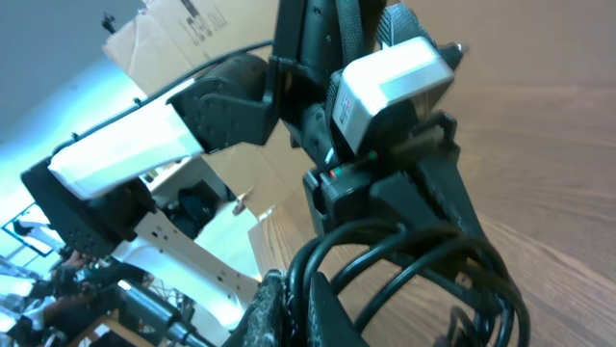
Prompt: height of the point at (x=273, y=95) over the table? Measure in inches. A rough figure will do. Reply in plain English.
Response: Relative to the table, the height of the point at (x=273, y=95) is 16 inches.

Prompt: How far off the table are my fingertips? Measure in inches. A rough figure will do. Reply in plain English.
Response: To bring its tips level with the table, the hand must descend 15 inches.

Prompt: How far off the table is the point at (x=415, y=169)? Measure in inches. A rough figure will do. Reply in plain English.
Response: Measured up from the table, the point at (x=415, y=169) is at 14 inches.

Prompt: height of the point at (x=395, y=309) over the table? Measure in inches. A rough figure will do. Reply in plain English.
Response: Relative to the table, the height of the point at (x=395, y=309) is 0 inches.

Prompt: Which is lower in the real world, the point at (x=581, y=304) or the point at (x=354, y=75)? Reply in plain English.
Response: Of the point at (x=581, y=304) and the point at (x=354, y=75), the point at (x=581, y=304) is lower.

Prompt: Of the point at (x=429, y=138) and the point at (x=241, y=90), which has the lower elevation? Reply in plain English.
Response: The one that's lower is the point at (x=429, y=138).

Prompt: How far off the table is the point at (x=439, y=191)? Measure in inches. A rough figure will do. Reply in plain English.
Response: Measured up from the table, the point at (x=439, y=191) is at 13 inches.

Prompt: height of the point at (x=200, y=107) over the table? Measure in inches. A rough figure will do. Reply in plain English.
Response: The point at (x=200, y=107) is 17 inches above the table.

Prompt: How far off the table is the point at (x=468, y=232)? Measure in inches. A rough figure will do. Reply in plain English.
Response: Relative to the table, the height of the point at (x=468, y=232) is 13 inches.

